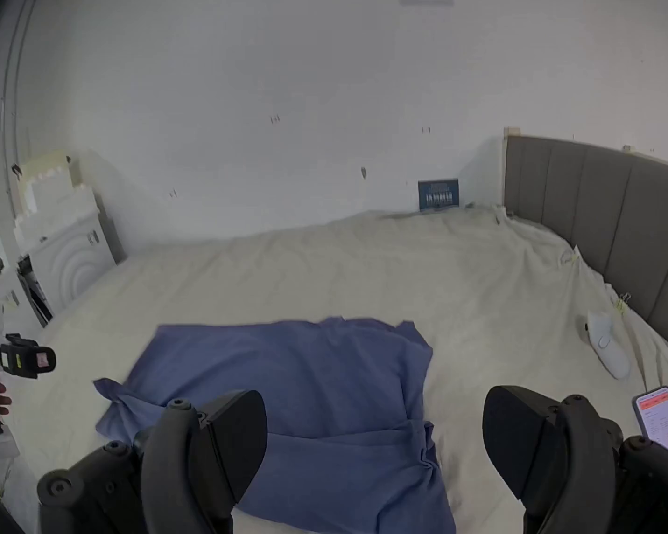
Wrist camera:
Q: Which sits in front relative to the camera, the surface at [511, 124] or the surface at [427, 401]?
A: the surface at [427, 401]
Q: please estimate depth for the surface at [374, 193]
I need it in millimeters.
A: 1098 mm
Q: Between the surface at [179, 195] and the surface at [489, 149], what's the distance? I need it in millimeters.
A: 1493 mm
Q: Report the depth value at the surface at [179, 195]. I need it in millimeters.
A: 1218 mm
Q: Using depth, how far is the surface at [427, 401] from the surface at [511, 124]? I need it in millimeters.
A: 1140 mm
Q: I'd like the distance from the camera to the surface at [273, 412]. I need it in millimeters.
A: 359 mm
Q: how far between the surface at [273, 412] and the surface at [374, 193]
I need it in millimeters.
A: 947 mm
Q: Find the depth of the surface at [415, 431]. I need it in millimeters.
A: 278 mm
